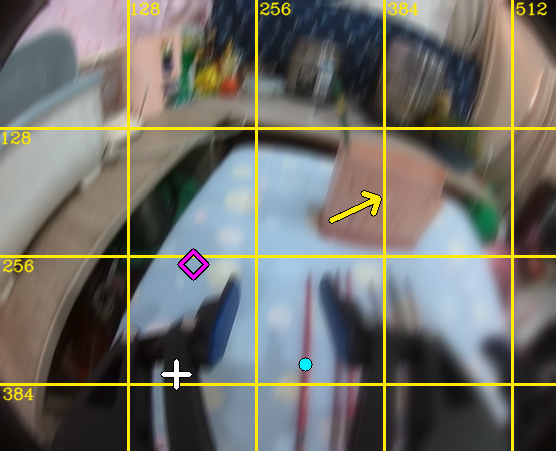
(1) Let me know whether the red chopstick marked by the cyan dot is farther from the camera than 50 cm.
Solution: No.
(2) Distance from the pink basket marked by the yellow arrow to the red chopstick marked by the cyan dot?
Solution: 22.0 cm.
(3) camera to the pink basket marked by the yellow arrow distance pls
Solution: 25.4 cm.
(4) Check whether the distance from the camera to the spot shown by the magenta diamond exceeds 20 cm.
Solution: Yes.
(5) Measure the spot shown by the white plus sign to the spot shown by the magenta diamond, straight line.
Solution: 23.4 cm.
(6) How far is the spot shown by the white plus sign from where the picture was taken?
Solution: 4.8 cm.
